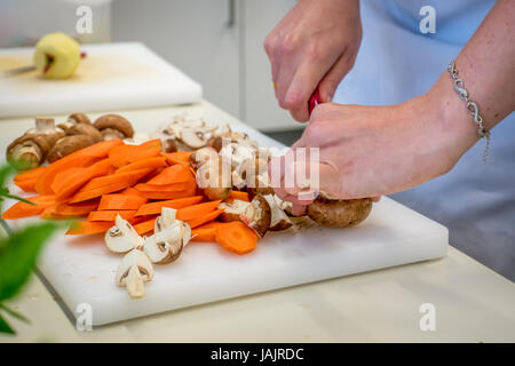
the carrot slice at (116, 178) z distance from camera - 85 cm
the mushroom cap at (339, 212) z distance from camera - 83 cm
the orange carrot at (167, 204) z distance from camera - 84 cm
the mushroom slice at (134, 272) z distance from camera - 76 cm
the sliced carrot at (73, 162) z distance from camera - 90 cm
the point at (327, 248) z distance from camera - 82 cm
